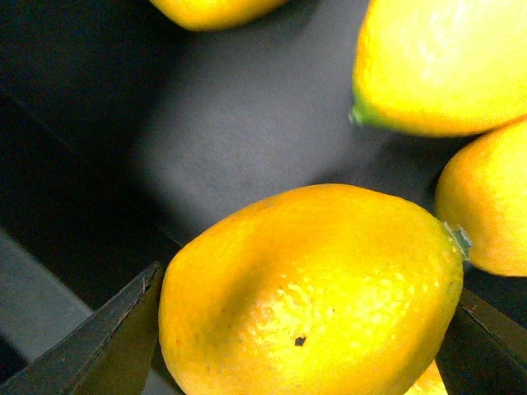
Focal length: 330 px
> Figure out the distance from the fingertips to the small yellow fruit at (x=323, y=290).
My estimate: 3.4 centimetres.
